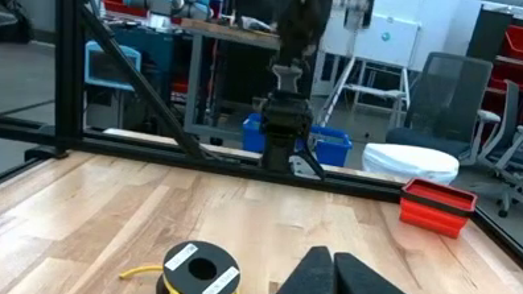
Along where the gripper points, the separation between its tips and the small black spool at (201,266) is 24 cm.
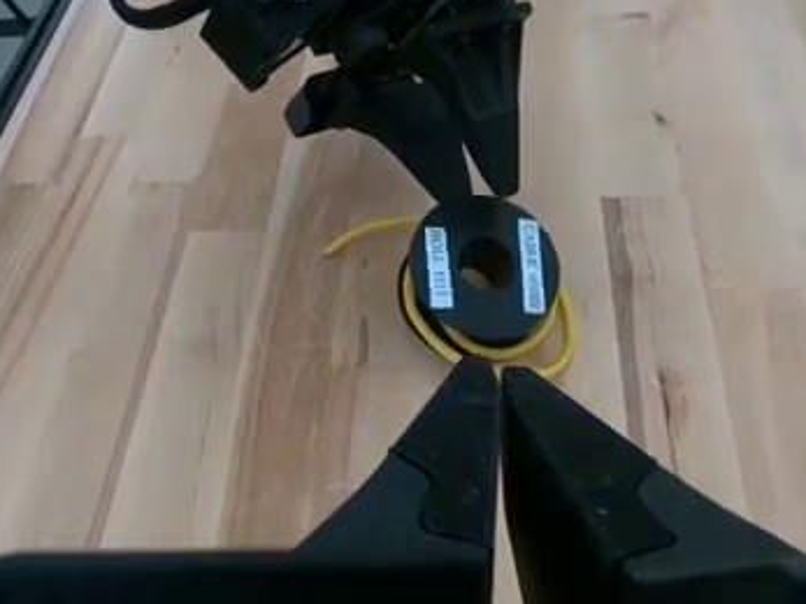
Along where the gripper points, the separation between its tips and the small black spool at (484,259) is 22 cm.
